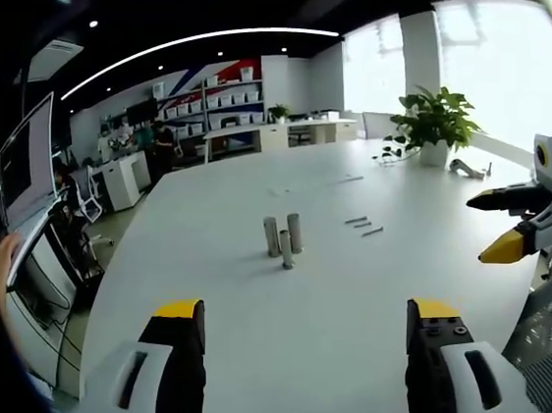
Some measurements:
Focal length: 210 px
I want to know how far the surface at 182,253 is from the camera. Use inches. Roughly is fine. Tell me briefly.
The surface at 182,253 appears at a camera distance of 15 inches.
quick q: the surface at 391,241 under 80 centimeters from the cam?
Yes
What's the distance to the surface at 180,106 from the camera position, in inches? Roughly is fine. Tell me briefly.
The camera sees the surface at 180,106 at a depth of 172 inches.
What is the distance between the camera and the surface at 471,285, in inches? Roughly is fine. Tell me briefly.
The surface at 471,285 is at a depth of 7 inches.
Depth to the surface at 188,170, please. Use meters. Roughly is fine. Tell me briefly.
The surface at 188,170 appears at a camera distance of 0.99 meters.
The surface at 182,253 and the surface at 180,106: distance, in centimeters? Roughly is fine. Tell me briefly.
Measured point to point, the surface at 182,253 and the surface at 180,106 are 524 centimeters apart.
